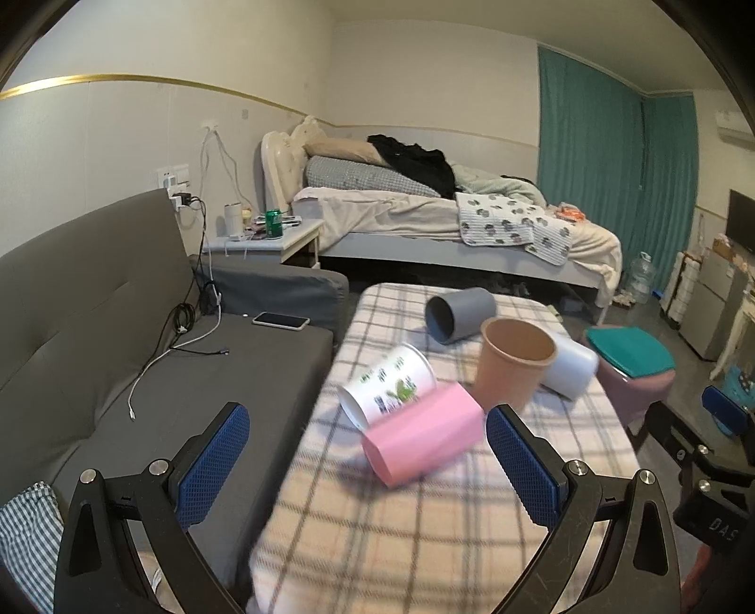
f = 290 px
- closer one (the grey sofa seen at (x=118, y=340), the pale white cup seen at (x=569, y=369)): pale white cup
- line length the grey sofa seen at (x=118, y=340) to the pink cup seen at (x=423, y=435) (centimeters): 75.0
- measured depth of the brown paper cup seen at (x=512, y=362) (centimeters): 25.2
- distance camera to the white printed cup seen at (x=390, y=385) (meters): 0.267
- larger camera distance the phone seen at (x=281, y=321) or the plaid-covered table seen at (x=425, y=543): phone
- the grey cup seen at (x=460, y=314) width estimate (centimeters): 7.4
